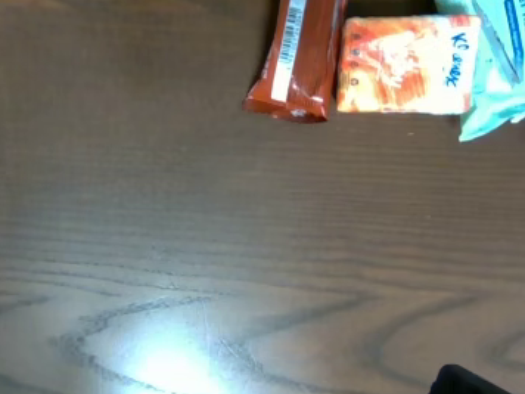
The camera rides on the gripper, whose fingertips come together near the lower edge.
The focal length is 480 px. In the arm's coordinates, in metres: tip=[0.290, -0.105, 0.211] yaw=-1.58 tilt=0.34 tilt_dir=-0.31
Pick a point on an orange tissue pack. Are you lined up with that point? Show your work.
Orange tissue pack: pixel (409, 53)
Where the gripper would land: (162, 228)
Error right in the picture ≈ 0.141 m
Error up in the picture ≈ 0.107 m
Picture right, in the arm's axes = (cos(yaw), sin(yaw)) = (cos(-1.58), sin(-1.58)) = (-0.009, -1.000)
Picture up, in the arm's axes = (-sin(yaw), cos(yaw)) = (1.000, -0.009)
Move = error right · picture right + error up · picture up = 0.141 · (-0.009, -1.000) + 0.107 · (1.000, -0.009) = (0.106, -0.142) m
Target = tip + move = (0.290, -0.105) + (0.106, -0.142) = (0.396, -0.247) m
Length of the move = √(0.106² + (-0.142)²) = 0.177 m
Lined up (within 0.02 m)? 0.177 ≥ 0.02, so no
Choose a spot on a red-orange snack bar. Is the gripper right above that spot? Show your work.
Red-orange snack bar: pixel (291, 90)
Where the gripper would land: (162, 228)
Error right in the picture ≈ 0.074 m
Error up in the picture ≈ 0.086 m
Picture right, in the arm's axes = (cos(yaw), sin(yaw)) = (cos(-1.58), sin(-1.58)) = (-0.009, -1.000)
Picture up, in the arm's axes = (-sin(yaw), cos(yaw)) = (1.000, -0.009)
Move = error right · picture right + error up · picture up = 0.074 · (-0.009, -1.000) + 0.086 · (1.000, -0.009) = (0.085, -0.075) m
Target = tip + move = (0.290, -0.105) + (0.085, -0.075) = (0.375, -0.180) m
Length of the move = √(0.085² + (-0.075)²) = 0.113 m
Lined up (within 0.02 m)? 0.113 ≥ 0.02, so no
